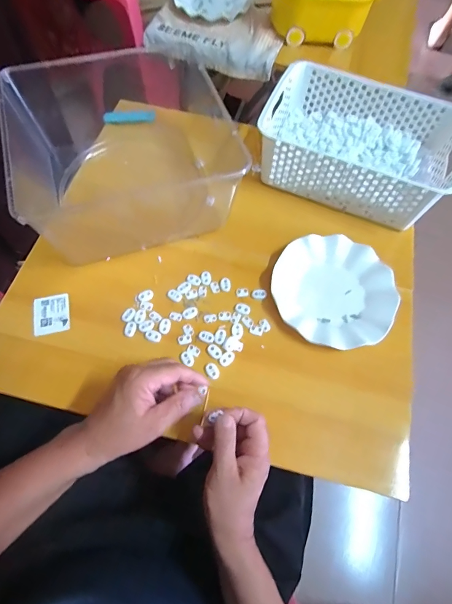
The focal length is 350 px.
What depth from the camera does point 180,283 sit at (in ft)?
1.769

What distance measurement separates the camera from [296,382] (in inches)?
19.66

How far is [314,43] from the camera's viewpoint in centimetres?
81.3

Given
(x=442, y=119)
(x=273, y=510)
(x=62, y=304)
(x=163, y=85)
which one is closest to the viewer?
(x=273, y=510)

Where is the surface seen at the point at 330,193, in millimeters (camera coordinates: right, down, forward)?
(174, -181, 589)

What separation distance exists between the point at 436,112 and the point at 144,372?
62.9cm

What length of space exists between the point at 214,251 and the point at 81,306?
22.0 centimetres

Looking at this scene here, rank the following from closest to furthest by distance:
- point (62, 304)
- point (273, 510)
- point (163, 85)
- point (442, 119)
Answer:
1. point (273, 510)
2. point (62, 304)
3. point (442, 119)
4. point (163, 85)

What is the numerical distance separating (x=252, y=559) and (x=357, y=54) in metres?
0.992

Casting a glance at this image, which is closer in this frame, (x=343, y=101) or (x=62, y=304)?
(x=62, y=304)

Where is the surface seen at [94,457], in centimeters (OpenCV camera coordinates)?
(-12.8, 15.0, 34.3)

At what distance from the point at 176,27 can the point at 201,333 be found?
75.9 centimetres

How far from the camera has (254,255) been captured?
58.2cm

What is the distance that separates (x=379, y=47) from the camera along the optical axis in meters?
0.808

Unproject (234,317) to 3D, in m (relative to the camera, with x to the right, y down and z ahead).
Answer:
(0.012, 0.022, 0.523)

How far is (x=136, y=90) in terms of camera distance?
3.936 ft

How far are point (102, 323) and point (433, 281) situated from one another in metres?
1.932

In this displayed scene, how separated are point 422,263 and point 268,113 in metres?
1.724

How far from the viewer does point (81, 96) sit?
1417 mm

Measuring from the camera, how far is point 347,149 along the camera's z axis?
2.008ft

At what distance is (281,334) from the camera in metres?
0.511

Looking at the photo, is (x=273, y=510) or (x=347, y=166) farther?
(x=347, y=166)

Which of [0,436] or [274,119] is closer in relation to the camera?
[0,436]
